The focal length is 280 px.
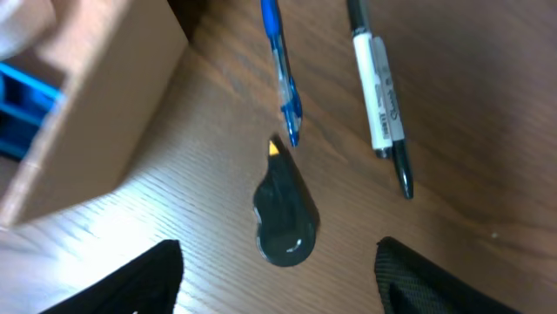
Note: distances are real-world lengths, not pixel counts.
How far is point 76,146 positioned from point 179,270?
0.089 meters

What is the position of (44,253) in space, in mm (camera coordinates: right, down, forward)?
(-177, 75, 215)

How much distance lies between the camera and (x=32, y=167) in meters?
0.117

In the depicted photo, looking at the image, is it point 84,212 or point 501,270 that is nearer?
point 84,212

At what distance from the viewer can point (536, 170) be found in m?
0.256

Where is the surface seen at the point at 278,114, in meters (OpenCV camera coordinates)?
(0.002, -0.033, 0.230)

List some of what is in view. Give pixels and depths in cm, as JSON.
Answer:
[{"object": "blue pen", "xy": [280, 74], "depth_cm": 22.9}, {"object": "black-and-white marker", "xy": [380, 96], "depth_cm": 22.4}, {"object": "box wall", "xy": [96, 113], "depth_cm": 14.0}]

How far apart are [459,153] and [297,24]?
0.590 ft

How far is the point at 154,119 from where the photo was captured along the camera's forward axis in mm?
221

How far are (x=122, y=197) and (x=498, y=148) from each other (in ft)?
1.064

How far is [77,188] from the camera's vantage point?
158 mm

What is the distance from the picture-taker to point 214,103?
0.738 feet

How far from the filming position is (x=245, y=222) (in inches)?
9.07

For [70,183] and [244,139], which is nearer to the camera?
[70,183]

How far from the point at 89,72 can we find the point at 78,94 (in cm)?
1.0

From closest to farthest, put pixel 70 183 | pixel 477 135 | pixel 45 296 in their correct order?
pixel 70 183 < pixel 45 296 < pixel 477 135

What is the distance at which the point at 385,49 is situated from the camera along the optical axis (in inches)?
9.41

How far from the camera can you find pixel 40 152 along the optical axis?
117 mm
